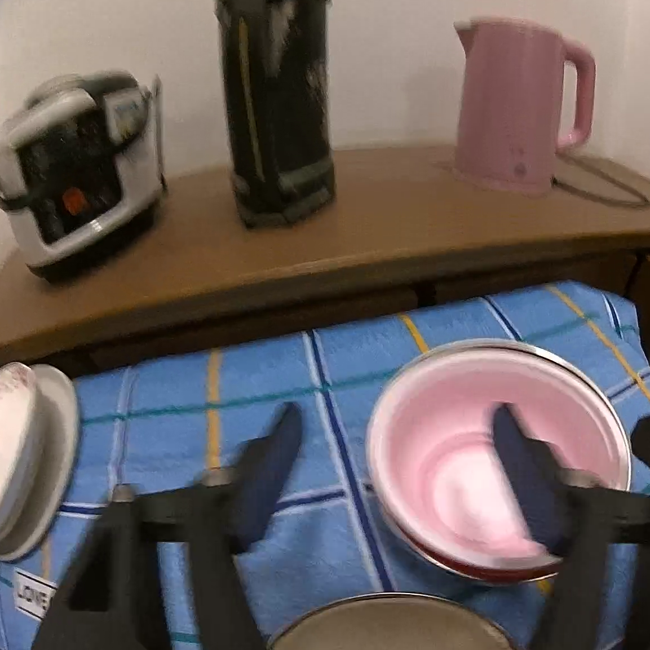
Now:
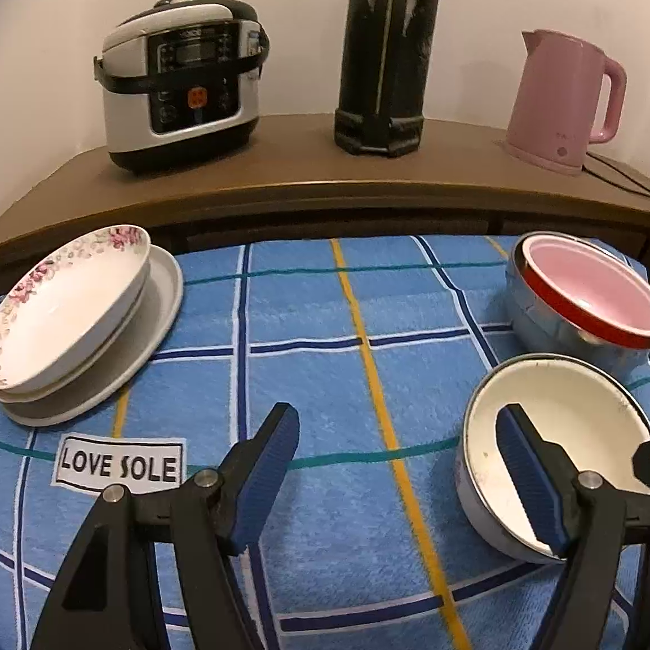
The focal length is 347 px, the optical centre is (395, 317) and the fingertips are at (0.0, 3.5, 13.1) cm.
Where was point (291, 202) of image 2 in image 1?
[169, 314]
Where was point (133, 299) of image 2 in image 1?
[33, 449]
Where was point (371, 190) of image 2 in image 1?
[244, 291]
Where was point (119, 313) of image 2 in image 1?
[24, 465]
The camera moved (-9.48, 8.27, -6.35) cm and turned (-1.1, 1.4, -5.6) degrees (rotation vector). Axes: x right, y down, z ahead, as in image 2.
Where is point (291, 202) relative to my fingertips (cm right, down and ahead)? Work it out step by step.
Match in image 1: (169, 314)
Lens distortion: too large to triangulate
Depth: about 30.0 cm
Right of the camera: about -9.6 cm
Down from the camera: about -10.7 cm
From the fingertips = (right, down, depth) - fingertips = (-9.6, -10.7, 30.0) - (0.0, 3.5, 13.1) = (-9.6, -14.2, 16.9) cm
Would closing now pinch that exact spot? no
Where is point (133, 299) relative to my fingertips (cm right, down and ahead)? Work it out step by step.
Match in image 1: (33, 449)
Lens distortion: too large to triangulate
Depth: about 16.9 cm
Right of the camera: about -16.1 cm
Down from the camera: about -1.1 cm
From the fingertips = (right, down, depth) - fingertips = (-16.1, -1.1, 16.9) - (0.0, 3.5, 13.1) = (-16.1, -4.6, 3.8) cm
Would closing now pinch that exact spot? no
